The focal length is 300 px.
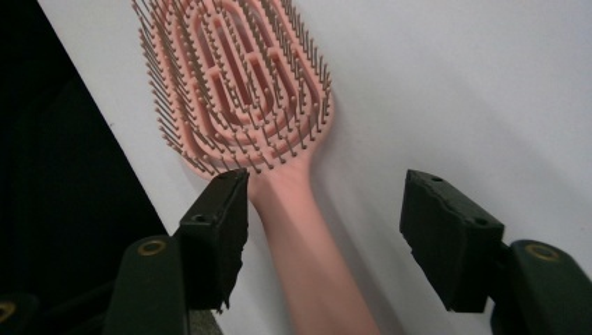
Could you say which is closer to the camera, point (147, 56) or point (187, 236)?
point (187, 236)

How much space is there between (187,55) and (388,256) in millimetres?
124

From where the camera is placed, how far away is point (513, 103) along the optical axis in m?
0.131

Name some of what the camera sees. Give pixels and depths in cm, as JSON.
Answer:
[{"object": "pink hairbrush", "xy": [245, 90], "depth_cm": 13.5}]

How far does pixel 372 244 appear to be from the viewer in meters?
0.118

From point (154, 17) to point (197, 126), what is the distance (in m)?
0.061

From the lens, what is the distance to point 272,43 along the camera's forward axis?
143mm

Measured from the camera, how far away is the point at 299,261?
0.109 metres

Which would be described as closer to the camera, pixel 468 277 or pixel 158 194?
pixel 468 277

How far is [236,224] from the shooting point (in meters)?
0.078

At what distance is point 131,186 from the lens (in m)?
0.231

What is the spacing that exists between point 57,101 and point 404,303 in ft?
0.935

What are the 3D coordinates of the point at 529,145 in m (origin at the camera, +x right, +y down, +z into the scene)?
(0.097, -0.009, 0.125)

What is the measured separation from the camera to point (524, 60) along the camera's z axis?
0.447 feet

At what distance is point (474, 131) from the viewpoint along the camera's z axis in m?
0.128

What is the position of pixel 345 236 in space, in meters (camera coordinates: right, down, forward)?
(0.020, 0.027, 0.120)

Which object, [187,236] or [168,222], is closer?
[187,236]

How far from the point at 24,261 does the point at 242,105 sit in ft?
0.684
